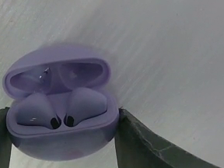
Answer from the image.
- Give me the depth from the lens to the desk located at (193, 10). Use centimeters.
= 13.8
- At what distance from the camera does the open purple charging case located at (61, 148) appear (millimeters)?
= 128
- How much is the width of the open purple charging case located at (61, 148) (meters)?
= 0.044
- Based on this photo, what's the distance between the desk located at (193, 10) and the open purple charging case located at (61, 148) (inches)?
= 3.4
